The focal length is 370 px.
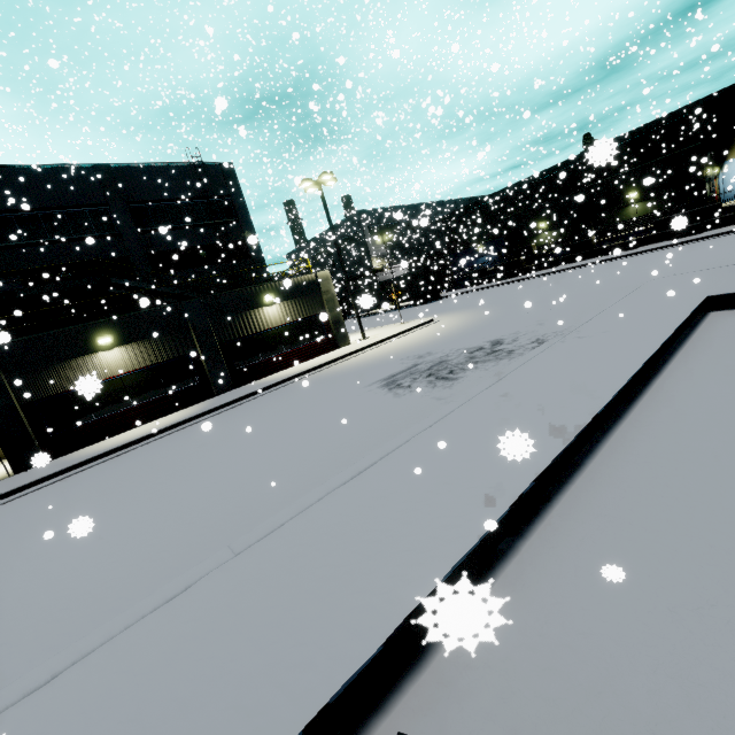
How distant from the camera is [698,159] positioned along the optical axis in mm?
28266

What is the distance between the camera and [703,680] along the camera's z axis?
8.31 ft

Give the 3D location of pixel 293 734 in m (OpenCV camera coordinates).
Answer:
(-0.51, 2.51, 2.51)

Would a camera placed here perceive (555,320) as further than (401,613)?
Yes

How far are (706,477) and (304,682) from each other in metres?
4.88

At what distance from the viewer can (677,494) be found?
166 inches

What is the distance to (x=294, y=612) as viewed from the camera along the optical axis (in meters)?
3.55

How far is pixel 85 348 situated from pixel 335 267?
51.2 metres

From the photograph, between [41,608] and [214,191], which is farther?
[214,191]

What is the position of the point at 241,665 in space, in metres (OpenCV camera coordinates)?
(-1.07, 2.54, 3.14)

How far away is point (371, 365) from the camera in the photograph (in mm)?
16000

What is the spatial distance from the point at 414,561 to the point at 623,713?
1817 millimetres

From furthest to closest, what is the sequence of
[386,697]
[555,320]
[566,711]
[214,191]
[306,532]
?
[214,191]
[555,320]
[306,532]
[386,697]
[566,711]

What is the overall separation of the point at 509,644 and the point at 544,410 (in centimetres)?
393

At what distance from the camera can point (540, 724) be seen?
2.57m

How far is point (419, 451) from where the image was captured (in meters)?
6.08

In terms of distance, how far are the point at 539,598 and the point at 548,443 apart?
222 cm

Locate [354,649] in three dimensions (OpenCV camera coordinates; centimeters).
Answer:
(-11, 230, 300)

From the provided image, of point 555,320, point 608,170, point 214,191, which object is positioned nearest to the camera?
point 555,320

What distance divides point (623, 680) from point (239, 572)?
3781 millimetres

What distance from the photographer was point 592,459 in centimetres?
531

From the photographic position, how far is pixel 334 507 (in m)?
5.17
